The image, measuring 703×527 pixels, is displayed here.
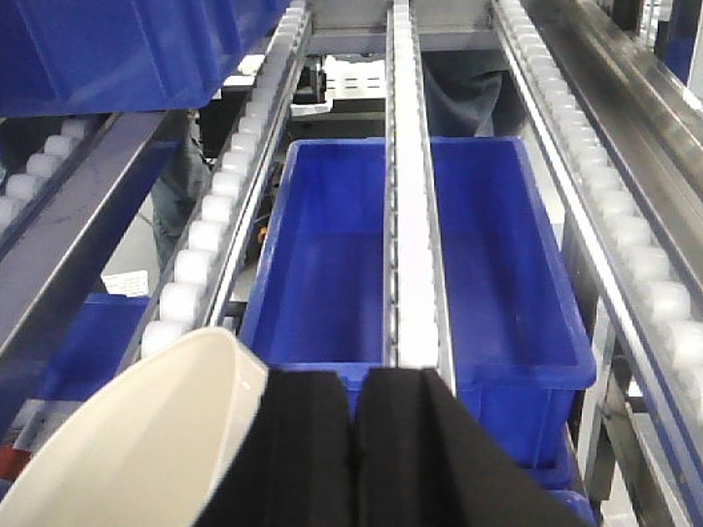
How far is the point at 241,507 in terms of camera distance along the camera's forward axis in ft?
0.256

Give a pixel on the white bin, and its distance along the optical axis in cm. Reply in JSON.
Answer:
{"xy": [127, 471], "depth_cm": 27.8}

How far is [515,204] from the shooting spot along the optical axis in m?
0.873

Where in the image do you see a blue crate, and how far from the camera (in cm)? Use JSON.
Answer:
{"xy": [490, 265], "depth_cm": 90.5}

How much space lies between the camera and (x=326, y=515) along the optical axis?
78mm

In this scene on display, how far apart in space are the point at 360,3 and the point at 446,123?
0.236 m

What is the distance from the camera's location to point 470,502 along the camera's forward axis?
76 mm

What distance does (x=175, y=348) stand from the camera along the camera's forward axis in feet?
0.880

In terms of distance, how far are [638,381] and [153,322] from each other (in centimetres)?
27.6

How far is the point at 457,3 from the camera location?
0.884 meters

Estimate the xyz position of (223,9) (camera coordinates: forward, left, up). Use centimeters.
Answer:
(57.8, 11.3, 22.4)

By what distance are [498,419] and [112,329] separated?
597 mm

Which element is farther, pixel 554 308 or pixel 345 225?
pixel 345 225

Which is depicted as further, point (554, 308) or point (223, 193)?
point (554, 308)

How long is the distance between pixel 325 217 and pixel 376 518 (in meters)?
0.921

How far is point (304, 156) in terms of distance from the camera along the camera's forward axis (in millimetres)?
951

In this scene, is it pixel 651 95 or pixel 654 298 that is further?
pixel 651 95

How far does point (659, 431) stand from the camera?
0.346 m

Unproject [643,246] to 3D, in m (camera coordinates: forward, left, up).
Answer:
(0.427, -0.187, 0.011)
